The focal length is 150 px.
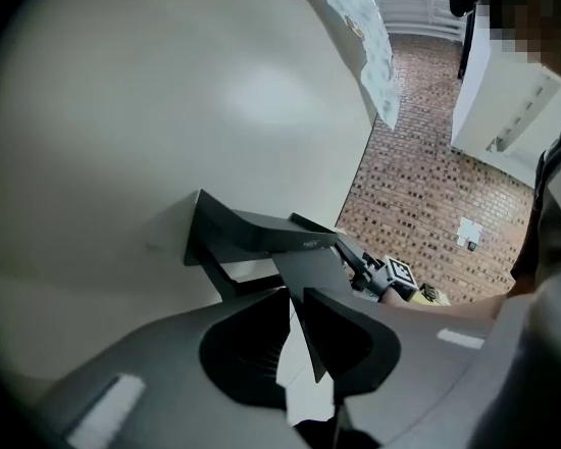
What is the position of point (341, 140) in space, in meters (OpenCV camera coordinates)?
(0.137, -0.195, 0.308)

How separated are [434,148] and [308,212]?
8.565 ft

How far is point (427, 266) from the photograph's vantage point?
4.563ft

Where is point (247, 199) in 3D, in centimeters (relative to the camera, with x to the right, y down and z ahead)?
(-4.6, -3.4, 20.9)

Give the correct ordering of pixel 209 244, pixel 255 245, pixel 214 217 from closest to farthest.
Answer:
1. pixel 255 245
2. pixel 214 217
3. pixel 209 244

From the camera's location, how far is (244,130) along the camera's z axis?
16.5 centimetres

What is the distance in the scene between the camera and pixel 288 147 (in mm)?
219

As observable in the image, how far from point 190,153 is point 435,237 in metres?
2.377

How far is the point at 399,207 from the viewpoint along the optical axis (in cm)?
172.0

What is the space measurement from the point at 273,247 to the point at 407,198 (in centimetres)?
232.4

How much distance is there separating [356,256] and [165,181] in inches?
11.04

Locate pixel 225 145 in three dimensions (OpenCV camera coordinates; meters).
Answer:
(-0.063, -0.088, 0.159)

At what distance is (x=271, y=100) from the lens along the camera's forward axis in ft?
0.548

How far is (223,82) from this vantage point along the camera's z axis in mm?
123

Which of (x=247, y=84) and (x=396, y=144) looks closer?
(x=247, y=84)

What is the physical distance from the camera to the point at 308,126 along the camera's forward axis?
227 mm

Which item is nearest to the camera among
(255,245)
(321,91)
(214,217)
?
(255,245)

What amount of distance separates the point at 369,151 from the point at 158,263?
2753 mm

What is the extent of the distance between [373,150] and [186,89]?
106.32 inches

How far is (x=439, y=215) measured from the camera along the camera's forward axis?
1.371m

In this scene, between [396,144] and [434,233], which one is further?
[396,144]

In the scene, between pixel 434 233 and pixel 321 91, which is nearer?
pixel 321 91

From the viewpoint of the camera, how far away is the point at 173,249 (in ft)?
0.534
